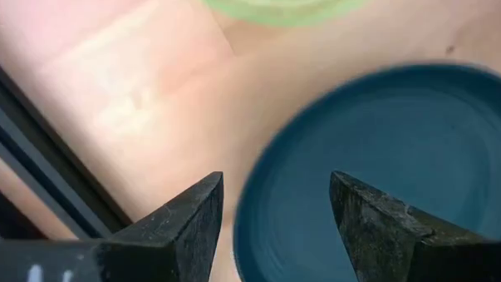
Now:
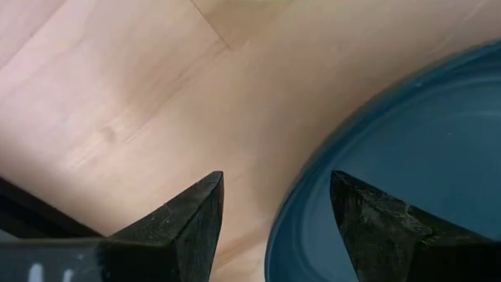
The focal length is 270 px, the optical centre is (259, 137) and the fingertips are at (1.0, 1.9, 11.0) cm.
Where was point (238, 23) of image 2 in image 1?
[244, 38]
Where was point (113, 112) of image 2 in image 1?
[145, 83]
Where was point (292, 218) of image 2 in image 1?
[251, 202]
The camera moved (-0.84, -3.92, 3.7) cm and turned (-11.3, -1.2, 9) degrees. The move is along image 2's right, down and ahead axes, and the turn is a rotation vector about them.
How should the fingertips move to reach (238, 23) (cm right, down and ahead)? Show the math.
Match in image 1: (244, 38)
Lens distortion: small
Corrected for the turn = (244, 38) rotated by (11.3, 1.2, -9) degrees = (227, -24)
Disparity in y = -24 - 23 = -47 px
Pixels from centre = -24 - 137 = -161 px
Depth = (focal length × move down - pixels from centre × move ahead) / disparity = (270 × (-3.92) - (-161) × 3.7) / (-47) = (-1058.4 - (-595.7)) / (-47) = -462.7 / (-47) = 9.8 cm
Right of the camera = (x - centre x) × depth / focal length = (238 - 259) × 9.8 / 270 = -0.8 cm
Down from the camera = (y - centre y) × depth / focal length = (23 - 137) × 9.8 / 270 = -4.1 cm
Offset = (right, down, depth) - fingertips = (-0.8, -4.1, 9.8) - (1.0, 1.9, 11.0) = (-1.8, -6.0, -1.2) cm
Is that point where the fingertips would close? no
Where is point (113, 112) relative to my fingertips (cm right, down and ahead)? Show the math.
Match in image 1: (145, 83)
Lens distortion: small
Corrected for the turn = (145, 83) rotated by (11.3, 1.2, -9) degrees = (134, 45)
Disparity in y = 45 - 112 = -67 px
Pixels from centre = 45 - 137 = -92 px
Depth = (focal length × move down - pixels from centre × move ahead) / disparity = (270 × (-3.92) - (-92) × 3.7) / (-67) = (-1058.4 - (-340.4)) / (-67) = -718 / (-67) = 10.7 cm
Right of the camera = (x - centre x) × depth / focal length = (113 - 259) × 10.7 / 270 = -5.8 cm
Down from the camera = (y - centre y) × depth / focal length = (112 - 137) × 10.7 / 270 = -1.0 cm
Offset = (right, down, depth) - fingertips = (-5.8, -1.0, 10.7) - (1.0, 1.9, 11.0) = (-6.8, -2.9, -0.3) cm
Is that point where the fingertips would close? no
